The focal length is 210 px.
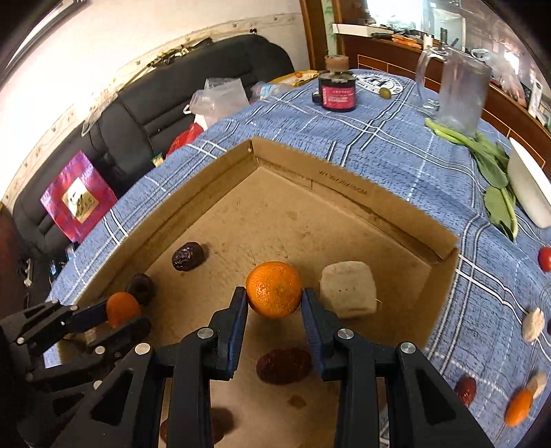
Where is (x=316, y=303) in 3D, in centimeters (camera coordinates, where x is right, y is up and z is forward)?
(2.2, -3.3, 10.1)

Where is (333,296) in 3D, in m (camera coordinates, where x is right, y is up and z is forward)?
(0.033, -0.032, 0.109)

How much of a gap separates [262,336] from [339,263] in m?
0.07

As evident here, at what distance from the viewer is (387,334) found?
0.373 ft

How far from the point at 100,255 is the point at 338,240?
258mm

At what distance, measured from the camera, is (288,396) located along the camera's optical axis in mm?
104

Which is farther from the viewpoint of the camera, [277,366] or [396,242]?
[396,242]

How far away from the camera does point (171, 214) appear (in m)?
0.17

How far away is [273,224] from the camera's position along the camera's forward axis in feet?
0.57

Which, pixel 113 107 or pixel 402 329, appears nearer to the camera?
pixel 402 329

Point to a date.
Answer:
[466,389]

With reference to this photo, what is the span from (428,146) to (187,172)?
0.31 meters

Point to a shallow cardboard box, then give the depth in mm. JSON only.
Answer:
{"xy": [344, 188], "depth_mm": 153}

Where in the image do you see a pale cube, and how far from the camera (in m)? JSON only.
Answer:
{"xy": [348, 288], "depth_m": 0.108}

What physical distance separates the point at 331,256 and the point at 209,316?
9.9 cm

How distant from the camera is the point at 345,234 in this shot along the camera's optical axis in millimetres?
158

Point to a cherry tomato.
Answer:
(545, 258)

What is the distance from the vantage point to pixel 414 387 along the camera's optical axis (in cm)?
4.4

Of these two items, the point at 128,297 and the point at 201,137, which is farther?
the point at 201,137

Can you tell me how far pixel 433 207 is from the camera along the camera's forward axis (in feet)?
0.50

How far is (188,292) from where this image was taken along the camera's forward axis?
0.15 meters
